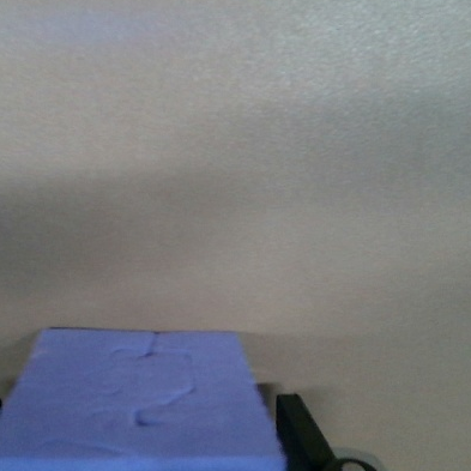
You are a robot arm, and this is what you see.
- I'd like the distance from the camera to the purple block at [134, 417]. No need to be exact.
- 11 cm
